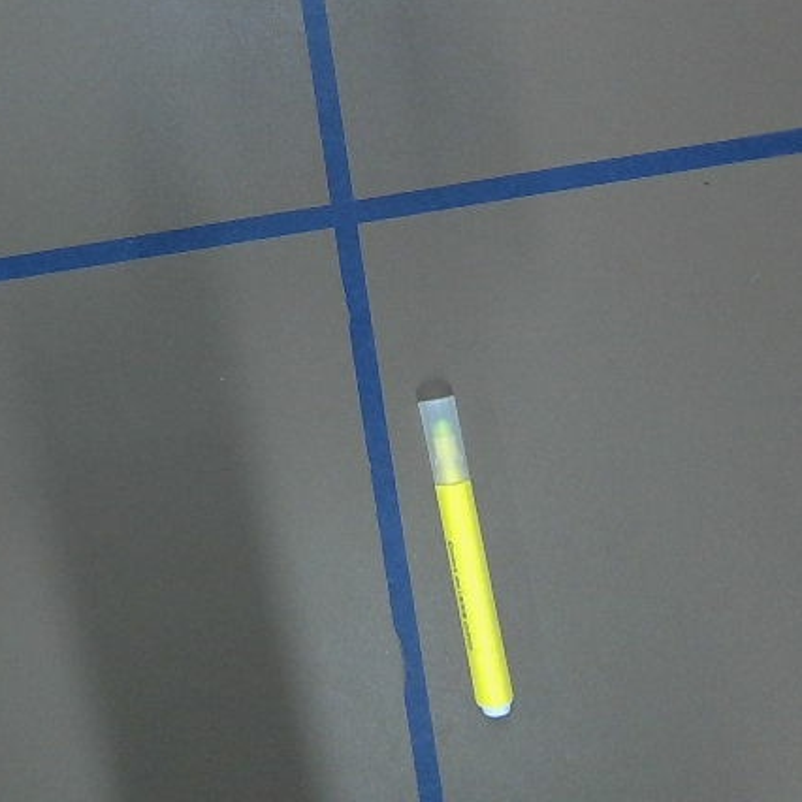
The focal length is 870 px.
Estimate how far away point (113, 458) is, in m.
0.381
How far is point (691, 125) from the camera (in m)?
0.367
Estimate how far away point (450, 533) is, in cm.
36.5
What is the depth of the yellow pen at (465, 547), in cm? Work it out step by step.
Actual size ≈ 13.3 cm
Edge pixels: (437, 399), (498, 715)
Size in the image = √((498 - 437)² + (715 - 399)²) = 322 px
Depth = focal length · actual size / size in the image = 870 · 13.3 / 322 = 35.9 cm
